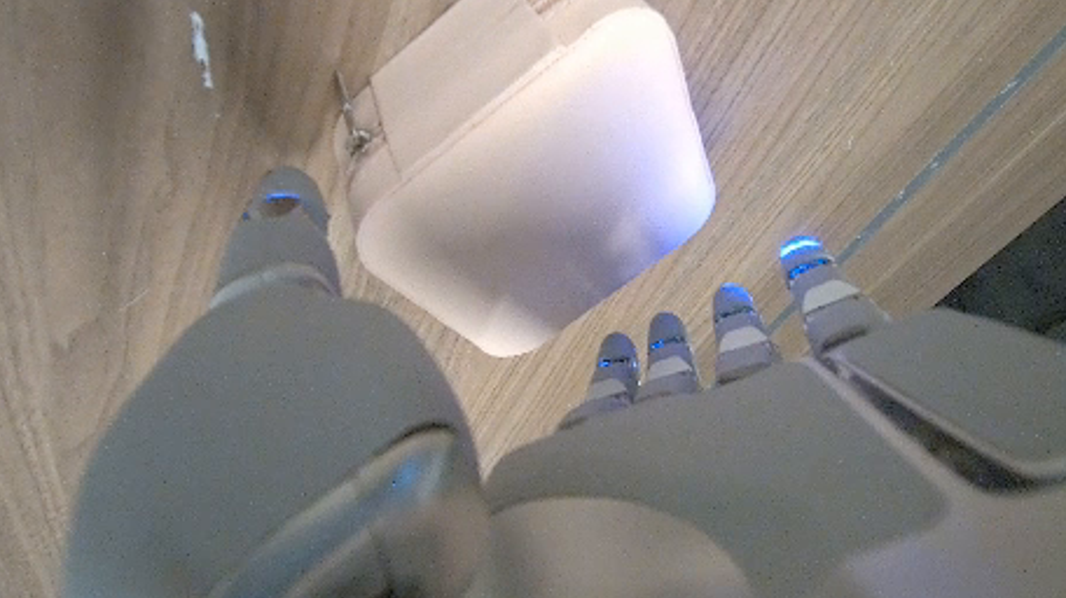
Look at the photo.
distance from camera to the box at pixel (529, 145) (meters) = 0.136
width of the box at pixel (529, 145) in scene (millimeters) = 99
